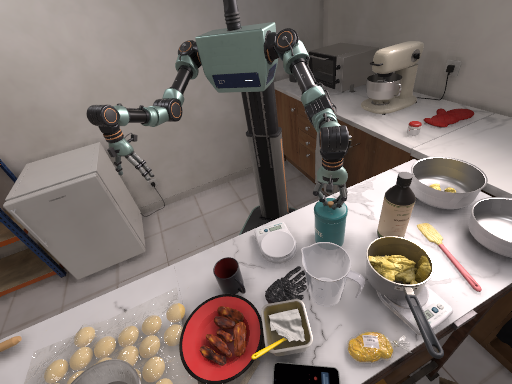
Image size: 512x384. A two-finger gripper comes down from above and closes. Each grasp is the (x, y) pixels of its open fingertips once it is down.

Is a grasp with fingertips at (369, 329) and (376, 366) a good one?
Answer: Yes

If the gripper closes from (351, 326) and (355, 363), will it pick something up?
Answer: No

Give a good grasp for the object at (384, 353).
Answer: [[369, 329], [375, 367]]

